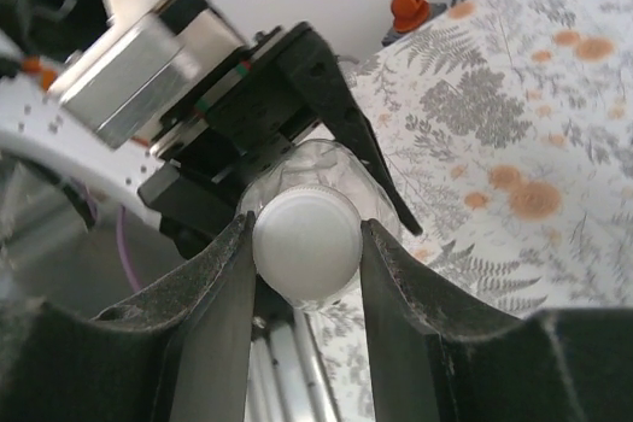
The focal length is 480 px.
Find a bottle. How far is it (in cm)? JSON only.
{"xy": [311, 200], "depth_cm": 13.8}
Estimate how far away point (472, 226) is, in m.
0.473
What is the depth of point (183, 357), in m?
0.063
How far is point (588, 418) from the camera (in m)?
0.032
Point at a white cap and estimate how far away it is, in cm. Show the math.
Position in the image: (306, 240)
Endpoints: (308, 186), (308, 300)
Span in pixels = 300 − 186 = 114 px
Physical span ≈ 3.4 cm
Distance = focal length × physical span / span in pixels = 480 × 3.4 / 114 = 14.3 cm
